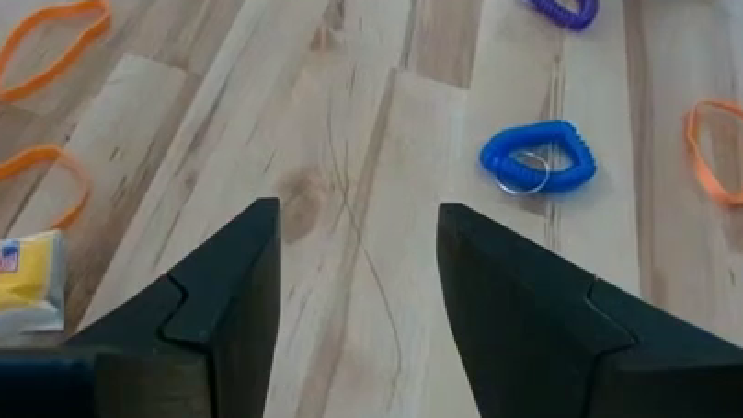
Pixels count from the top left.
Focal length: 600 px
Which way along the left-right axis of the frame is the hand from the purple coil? left
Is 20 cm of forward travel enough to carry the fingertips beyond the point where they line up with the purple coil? no
